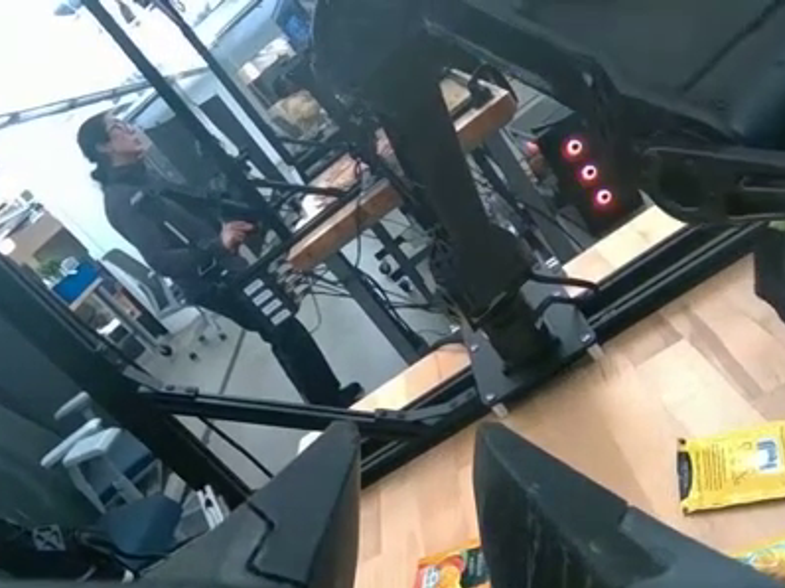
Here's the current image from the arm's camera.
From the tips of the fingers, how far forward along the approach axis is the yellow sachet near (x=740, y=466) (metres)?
0.271 metres

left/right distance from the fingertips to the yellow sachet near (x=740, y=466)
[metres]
0.238 metres right

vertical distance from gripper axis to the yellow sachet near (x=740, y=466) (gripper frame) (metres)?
0.162 metres down

